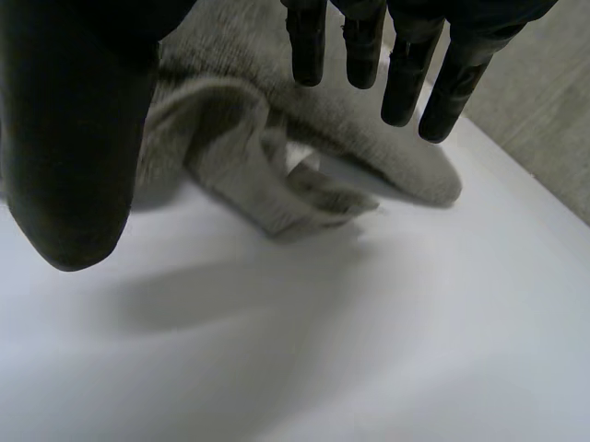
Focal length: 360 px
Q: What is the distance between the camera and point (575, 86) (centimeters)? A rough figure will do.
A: 52
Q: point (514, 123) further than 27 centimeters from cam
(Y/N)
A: Y.
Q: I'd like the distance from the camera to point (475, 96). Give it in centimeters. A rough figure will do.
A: 62
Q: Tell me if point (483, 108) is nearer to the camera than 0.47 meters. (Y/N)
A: N.
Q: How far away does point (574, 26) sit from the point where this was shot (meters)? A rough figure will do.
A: 0.51
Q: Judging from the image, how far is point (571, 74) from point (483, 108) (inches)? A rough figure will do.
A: 5
